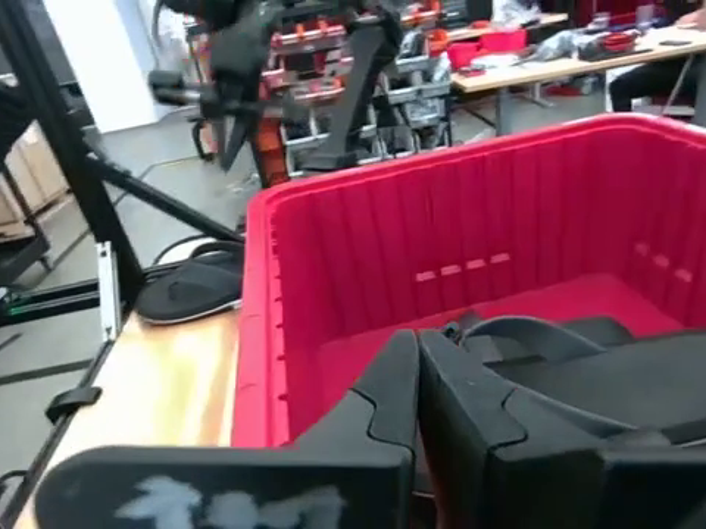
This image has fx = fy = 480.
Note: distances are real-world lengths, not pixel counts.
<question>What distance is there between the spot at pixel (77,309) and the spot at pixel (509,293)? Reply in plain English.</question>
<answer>Somewhere around 70.5 centimetres.</answer>
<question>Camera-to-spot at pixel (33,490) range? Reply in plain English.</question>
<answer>The depth is 48.2 centimetres.</answer>
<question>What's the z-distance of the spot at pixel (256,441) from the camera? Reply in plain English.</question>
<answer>20.9 centimetres.</answer>
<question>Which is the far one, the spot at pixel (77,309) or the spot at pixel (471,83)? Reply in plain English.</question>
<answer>It's the spot at pixel (471,83).</answer>
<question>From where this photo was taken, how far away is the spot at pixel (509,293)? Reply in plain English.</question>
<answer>I'd estimate 59.7 centimetres.</answer>
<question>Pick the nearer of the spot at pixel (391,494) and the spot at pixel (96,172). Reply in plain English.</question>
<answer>Should be the spot at pixel (391,494).</answer>
